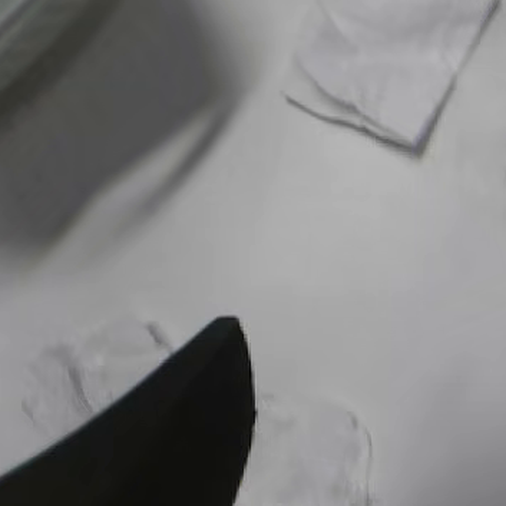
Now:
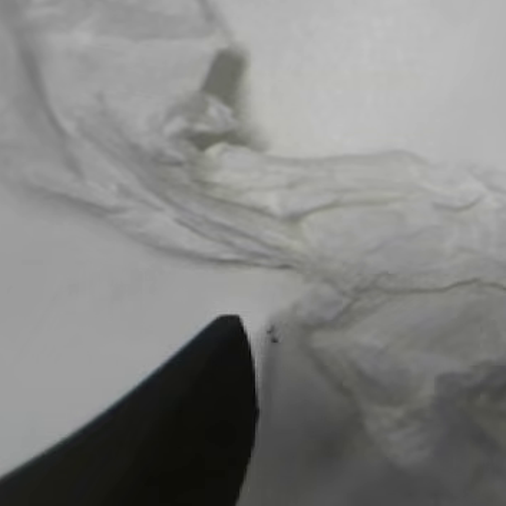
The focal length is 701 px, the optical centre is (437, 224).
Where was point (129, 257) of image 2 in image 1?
hidden
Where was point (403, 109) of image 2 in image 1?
[277, 383]
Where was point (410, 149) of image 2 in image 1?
[282, 403]
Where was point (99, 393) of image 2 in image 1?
out of view
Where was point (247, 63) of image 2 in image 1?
hidden
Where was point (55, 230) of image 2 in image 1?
hidden
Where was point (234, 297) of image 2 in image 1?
hidden
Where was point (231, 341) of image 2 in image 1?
on the gripper
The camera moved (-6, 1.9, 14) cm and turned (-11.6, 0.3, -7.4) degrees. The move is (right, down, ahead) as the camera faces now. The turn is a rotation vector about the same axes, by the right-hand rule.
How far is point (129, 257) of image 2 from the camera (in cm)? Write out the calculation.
In image 1: hidden, so can't triangulate
Depth ≈ 13.5 cm
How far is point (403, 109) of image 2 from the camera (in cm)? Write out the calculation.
In image 1: (277, 383)
Lens distortion: small
Without the rotation = (277, 383) rotated by (11.6, -0.3, 7.4) degrees = (267, 217)
Shift in x = 267 - 403 = -136 px
Pixels from centre = 267 - 437 = -170 px
Depth = (focal length × move right - pixels from centre × move ahead) / shift = (701 × (-6) - (-170) × 14) / (-136) = (-4206 - (-2380)) / (-136) = -1826 / (-136) = 13.4 cm
